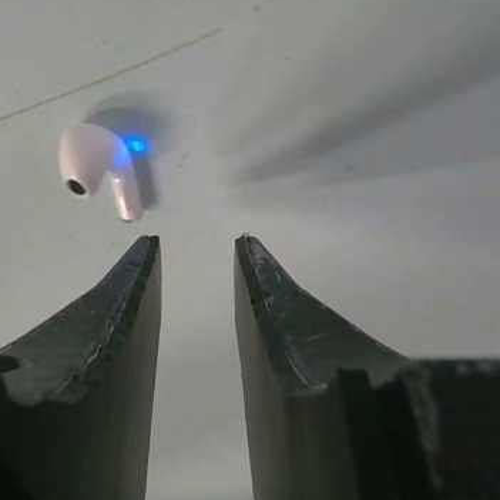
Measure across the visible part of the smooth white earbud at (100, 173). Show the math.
Actual size ≈ 1.8 cm
Edges: (65, 181), (133, 166)
Size in pixels = sqrt((133 - 65)^2 + (181 - 166)^2) = 70 px
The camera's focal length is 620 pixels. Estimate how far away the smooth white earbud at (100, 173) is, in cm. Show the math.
Depth = focal length * actual size / size in pixels = 620 * 1.8 / 70 = 15.9 cm
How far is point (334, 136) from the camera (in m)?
0.154
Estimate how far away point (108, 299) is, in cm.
10.0
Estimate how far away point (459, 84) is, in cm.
14.6
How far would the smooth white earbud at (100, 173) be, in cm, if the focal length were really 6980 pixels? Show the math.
Depth = focal length * actual size / size in pixels = 6980 * 1.8 / 70 = 179.5 cm
